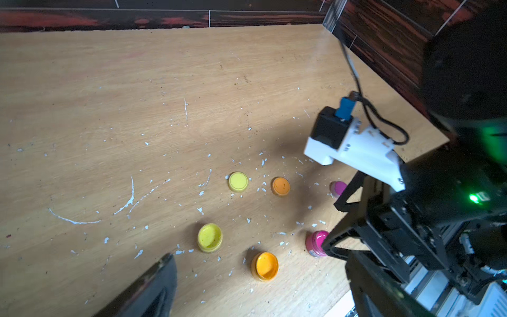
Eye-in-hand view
Tell me if the fingertips are on the left or right side of the yellow lid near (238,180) as seen in the image. Right
Would the pink paint jar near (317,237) need to be moved right to sit directly in line with the unmoving gripper? No
Should the yellow lid go down or up in the frame in order to reach the pink paint jar? Down
After the gripper moves 20 centimeters in its pointing direction, are the fingertips short of the point level with the pink paint jar? No
